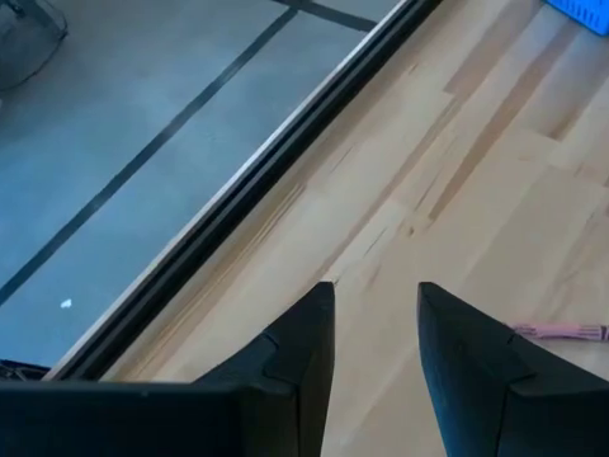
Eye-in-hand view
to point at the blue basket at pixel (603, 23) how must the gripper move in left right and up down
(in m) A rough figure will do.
It needs 0.21 m right and 0.10 m up.

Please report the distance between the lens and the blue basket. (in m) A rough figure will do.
That's 0.35 m.

